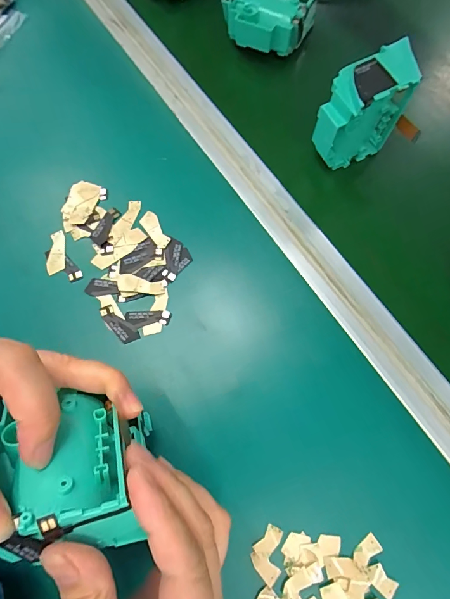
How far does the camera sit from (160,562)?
5.54 inches

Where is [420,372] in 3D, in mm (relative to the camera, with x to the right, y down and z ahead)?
(140, 52, 255)

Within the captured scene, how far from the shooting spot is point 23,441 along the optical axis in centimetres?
14.6

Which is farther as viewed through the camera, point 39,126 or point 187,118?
point 39,126

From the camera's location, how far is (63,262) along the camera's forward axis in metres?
0.29

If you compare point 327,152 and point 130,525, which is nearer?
point 130,525

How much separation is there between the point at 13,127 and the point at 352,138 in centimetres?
41.7

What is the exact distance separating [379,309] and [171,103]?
26.3 cm

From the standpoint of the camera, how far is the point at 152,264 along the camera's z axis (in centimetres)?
28.6

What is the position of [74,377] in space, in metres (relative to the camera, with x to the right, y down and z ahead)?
(-0.077, 0.040, 0.182)

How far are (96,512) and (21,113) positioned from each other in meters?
0.48

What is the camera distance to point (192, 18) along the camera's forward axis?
0.37m

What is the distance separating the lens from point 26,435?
0.15 metres

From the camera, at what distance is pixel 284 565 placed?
8.77 inches

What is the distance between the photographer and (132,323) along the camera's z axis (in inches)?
10.75

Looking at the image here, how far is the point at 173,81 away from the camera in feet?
1.14

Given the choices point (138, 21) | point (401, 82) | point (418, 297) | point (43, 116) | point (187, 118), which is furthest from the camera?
point (418, 297)

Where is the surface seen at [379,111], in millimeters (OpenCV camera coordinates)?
(115, -140, 266)

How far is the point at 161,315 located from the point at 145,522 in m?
0.15

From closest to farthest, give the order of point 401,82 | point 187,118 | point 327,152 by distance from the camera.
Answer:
point 401,82
point 327,152
point 187,118

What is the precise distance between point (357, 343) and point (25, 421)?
21.8 centimetres

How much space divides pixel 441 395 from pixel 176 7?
443 millimetres

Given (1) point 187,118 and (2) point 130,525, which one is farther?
(1) point 187,118
